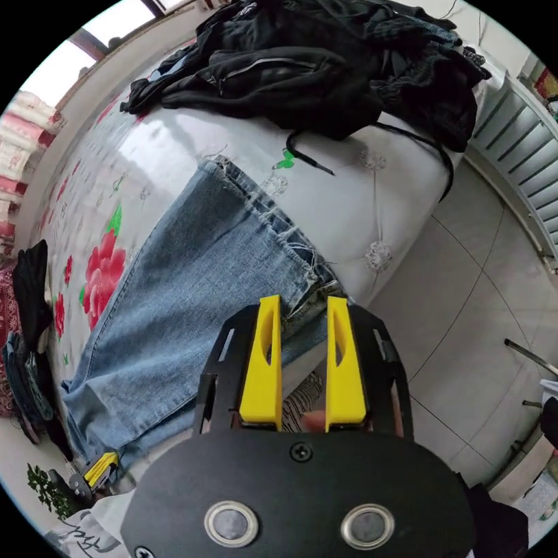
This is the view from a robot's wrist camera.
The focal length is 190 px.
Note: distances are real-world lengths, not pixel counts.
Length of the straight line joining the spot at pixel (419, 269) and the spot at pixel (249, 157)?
around 105.7 centimeters
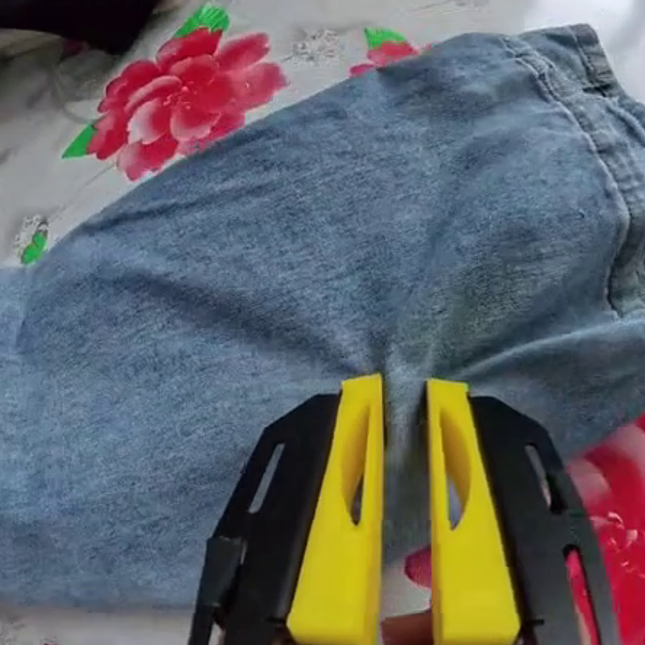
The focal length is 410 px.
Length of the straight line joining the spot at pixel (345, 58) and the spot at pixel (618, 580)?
around 36.0 centimeters
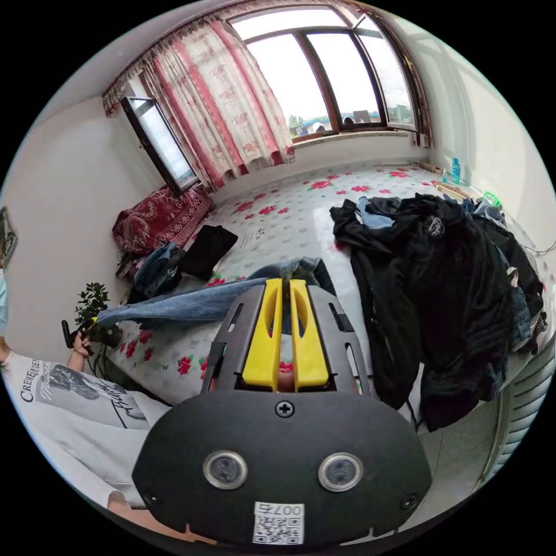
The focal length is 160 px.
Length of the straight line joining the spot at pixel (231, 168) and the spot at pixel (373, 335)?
around 206.3 centimeters
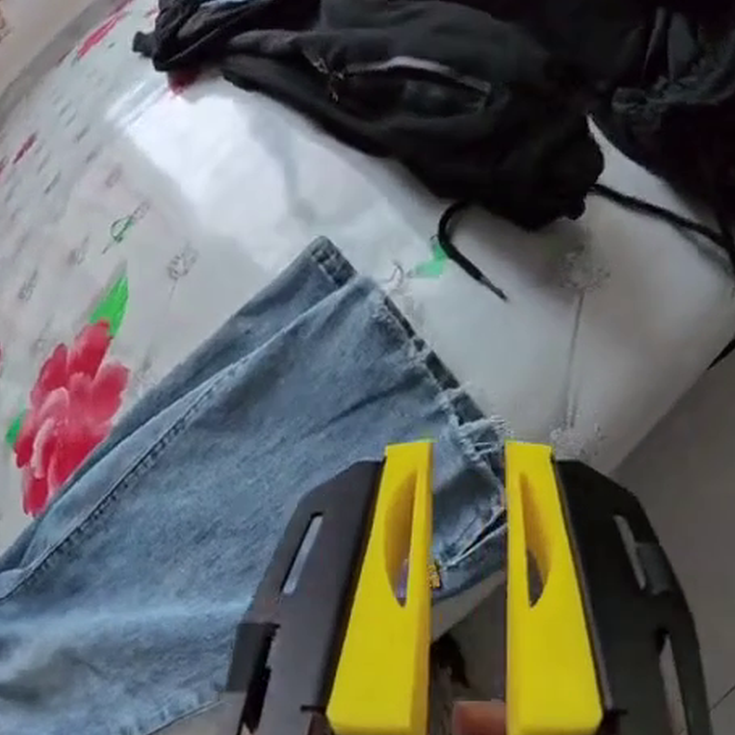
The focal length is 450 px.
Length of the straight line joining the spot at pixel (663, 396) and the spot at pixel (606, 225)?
around 13.0 centimeters
